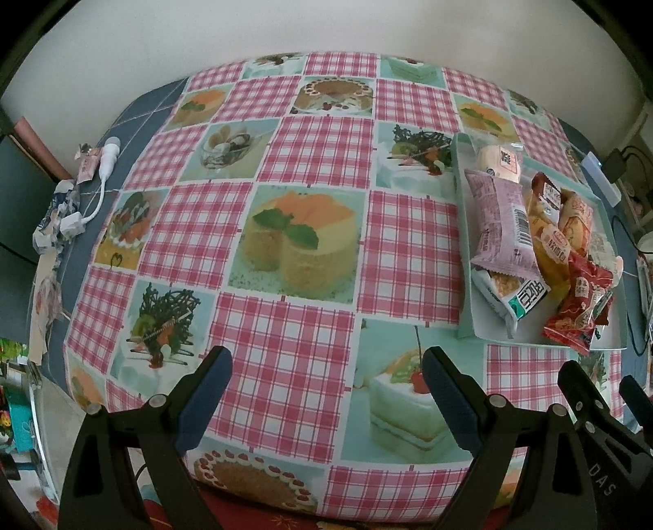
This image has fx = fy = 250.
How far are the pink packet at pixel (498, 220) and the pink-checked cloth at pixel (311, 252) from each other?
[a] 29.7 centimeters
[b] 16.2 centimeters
b

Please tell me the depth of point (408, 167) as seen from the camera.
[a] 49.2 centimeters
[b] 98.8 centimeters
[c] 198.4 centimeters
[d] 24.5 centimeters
d

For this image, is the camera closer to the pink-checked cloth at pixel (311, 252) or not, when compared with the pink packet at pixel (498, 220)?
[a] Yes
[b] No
b

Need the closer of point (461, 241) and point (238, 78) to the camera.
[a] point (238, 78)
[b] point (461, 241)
b

